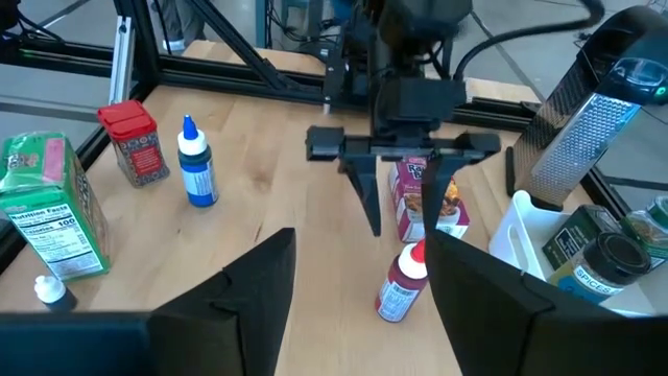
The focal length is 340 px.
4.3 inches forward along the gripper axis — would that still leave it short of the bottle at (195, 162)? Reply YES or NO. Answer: YES
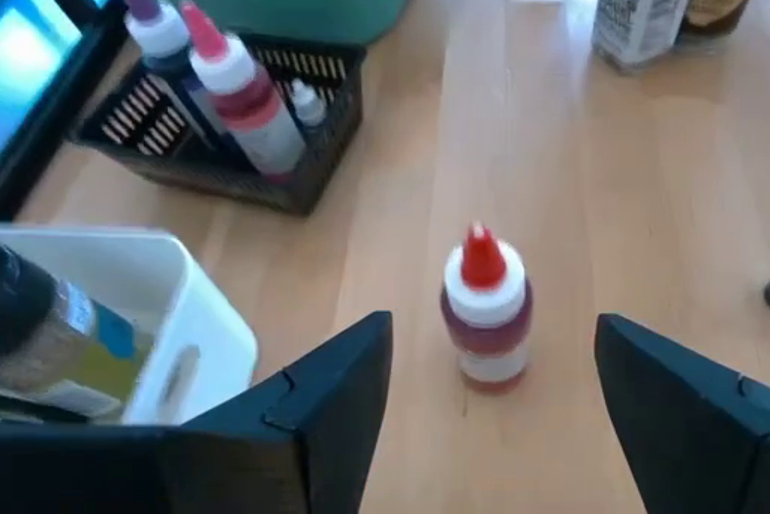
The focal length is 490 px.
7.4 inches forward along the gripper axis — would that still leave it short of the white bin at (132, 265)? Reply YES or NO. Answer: NO
